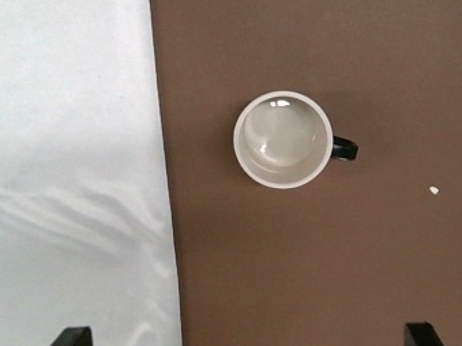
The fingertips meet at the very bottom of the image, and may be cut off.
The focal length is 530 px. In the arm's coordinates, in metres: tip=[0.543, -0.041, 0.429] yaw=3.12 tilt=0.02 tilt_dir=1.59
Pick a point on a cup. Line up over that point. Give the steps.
Cup: at (286, 142)
Going straight down, the gripper lands at: (271, 144)
Offset right in the image ≈ 0.016 m
Offset up in the image ≈ 0.001 m
Image right, in the arm's axes = (cos(yaw), sin(yaw)) = (cos(3.12), sin(3.12)) = (-1.000, 0.022)
Image up, in the arm's axes = (-sin(yaw), cos(yaw)) = (-0.022, -1.000)
Move = offset right × image right + offset up × image up = 0.016 × (-1.000, 0.022) + 0.001 × (-0.022, -1.000) = (-0.016, -0.001) m
Goal = tip + move = (0.543, -0.041) + (-0.016, -0.001) = (0.527, -0.042) m
Distance to move = √((-0.016)² + (-0.001)²) = 0.016 m
Lined up before the move (within 0.02 m)? 0.016 < 0.02, so yes
